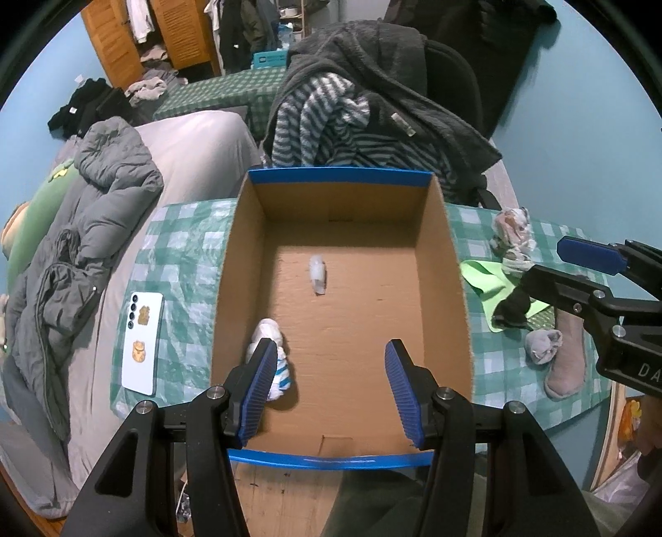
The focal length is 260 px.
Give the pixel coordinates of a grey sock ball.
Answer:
(543, 345)

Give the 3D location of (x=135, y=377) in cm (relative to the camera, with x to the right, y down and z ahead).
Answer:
(-29.6, 15.2, 28.1)

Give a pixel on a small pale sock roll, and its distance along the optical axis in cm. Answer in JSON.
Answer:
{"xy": [318, 272], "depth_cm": 32.7}

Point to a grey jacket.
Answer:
[83,231]

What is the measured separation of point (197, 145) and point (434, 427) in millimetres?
1113

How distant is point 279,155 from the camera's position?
469 mm

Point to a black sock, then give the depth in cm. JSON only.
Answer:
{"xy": [513, 308], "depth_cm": 27.9}

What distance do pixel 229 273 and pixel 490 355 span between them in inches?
13.83

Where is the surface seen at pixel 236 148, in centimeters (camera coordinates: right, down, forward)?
(-41.5, -58.1, 97.8)

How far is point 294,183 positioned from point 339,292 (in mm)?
151

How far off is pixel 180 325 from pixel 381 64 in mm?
608

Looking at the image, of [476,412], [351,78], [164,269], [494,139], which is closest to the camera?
[476,412]

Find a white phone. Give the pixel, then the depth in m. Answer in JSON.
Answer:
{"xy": [142, 343], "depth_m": 0.301}

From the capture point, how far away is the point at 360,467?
0.16 metres

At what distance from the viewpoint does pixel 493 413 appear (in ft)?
0.22

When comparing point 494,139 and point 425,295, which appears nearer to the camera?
point 425,295

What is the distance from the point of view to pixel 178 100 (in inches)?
46.53

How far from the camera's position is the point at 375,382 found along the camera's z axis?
0.29m

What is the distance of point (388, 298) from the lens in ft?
1.08

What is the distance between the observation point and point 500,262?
34.5 centimetres

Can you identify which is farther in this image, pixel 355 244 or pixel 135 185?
pixel 135 185

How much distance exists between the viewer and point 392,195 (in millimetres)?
305

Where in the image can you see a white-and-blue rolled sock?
(279,371)
